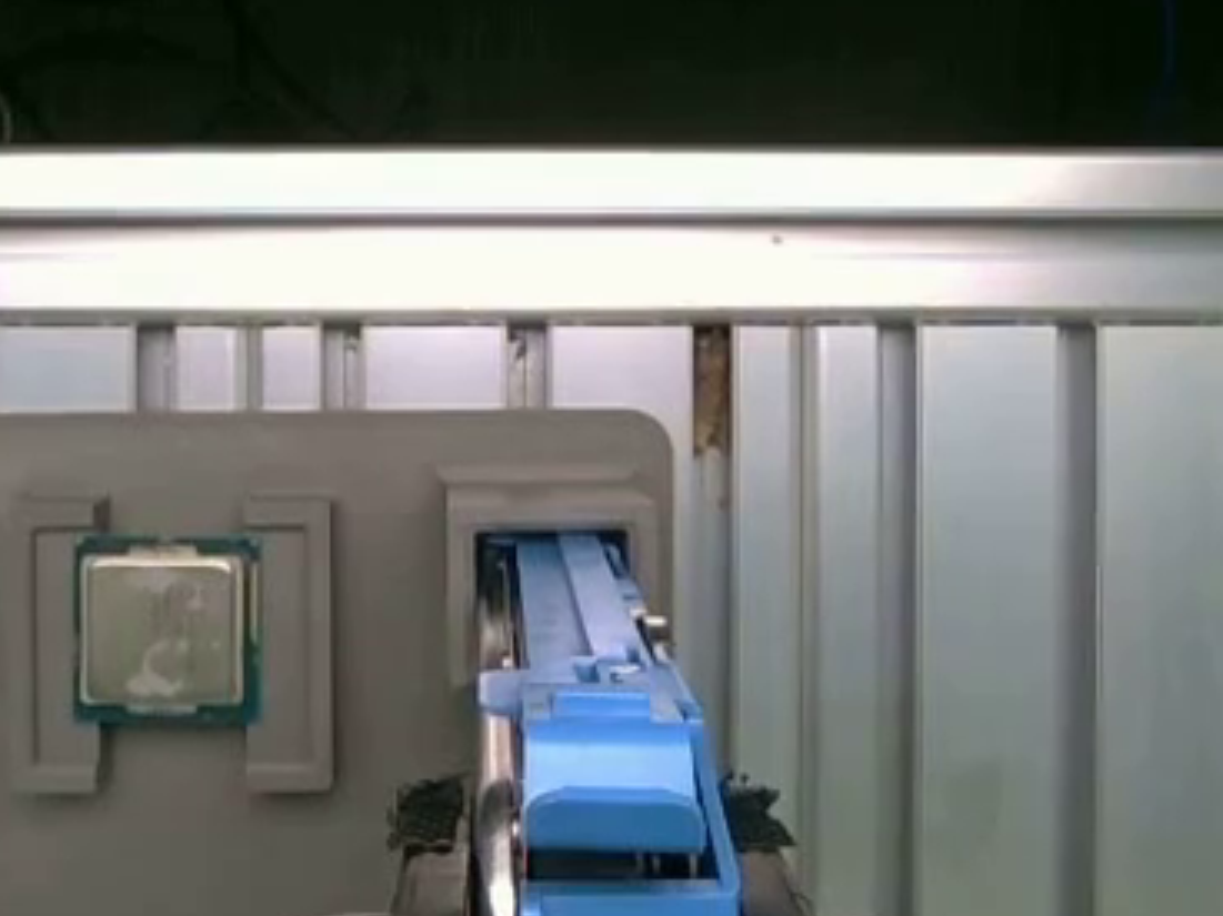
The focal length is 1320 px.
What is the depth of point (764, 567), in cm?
28.7
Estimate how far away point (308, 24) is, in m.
1.113
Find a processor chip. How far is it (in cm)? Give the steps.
Position in the image: (168, 651)
Edges: (78, 629), (254, 629)
Apparent size = 254 - 78 = 176 px
Real size ~ 3.6 cm
Distance from the camera = focal length * real size / apparent size = 1320 * 3.6 / 176 = 27.0 cm
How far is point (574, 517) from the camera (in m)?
0.252
